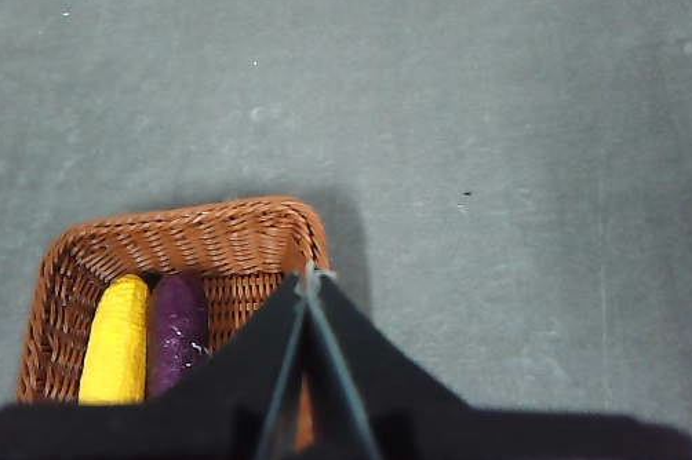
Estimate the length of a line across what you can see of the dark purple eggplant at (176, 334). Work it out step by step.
Actual size ≈ 3.9 cm
Edge pixels: (148, 334), (209, 336)
Size in the image = √((209 - 148)² + (336 - 334)²) = 61 px
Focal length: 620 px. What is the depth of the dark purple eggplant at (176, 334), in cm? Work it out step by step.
Distance = focal length × actual size / size in the image = 620 × 3.9 / 61 = 39.6 cm
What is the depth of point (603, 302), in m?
0.416
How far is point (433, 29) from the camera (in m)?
0.552
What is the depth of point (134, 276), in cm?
43.1
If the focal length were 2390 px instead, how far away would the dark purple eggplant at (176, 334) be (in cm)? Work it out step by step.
Distance = focal length × actual size / size in the image = 2390 × 3.9 / 61 = 152.8 cm
